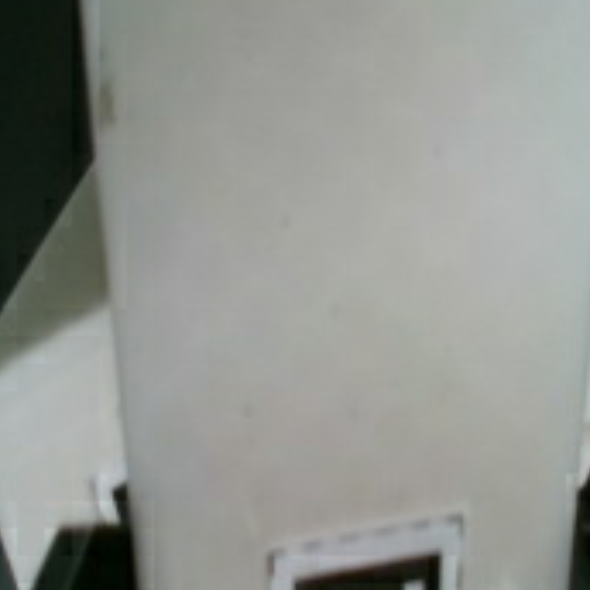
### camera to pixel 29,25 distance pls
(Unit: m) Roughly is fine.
0.22 m

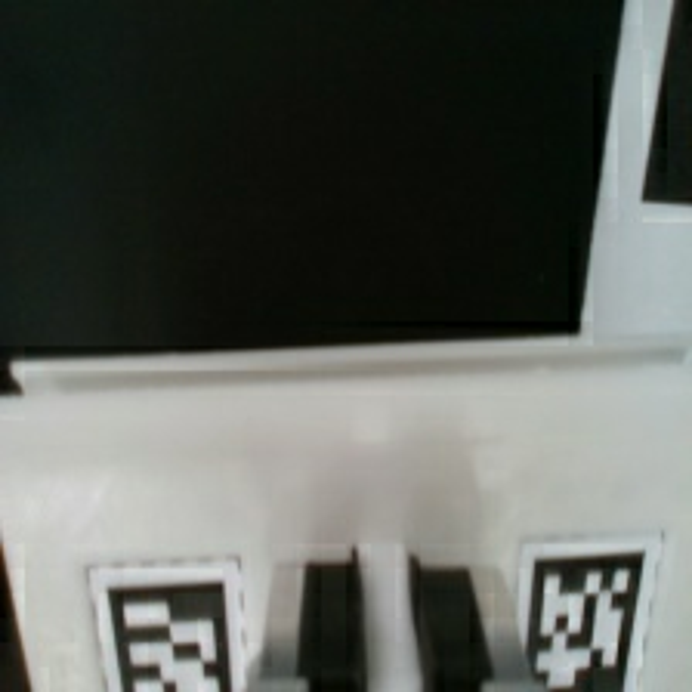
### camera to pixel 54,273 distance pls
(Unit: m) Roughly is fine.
0.11 m

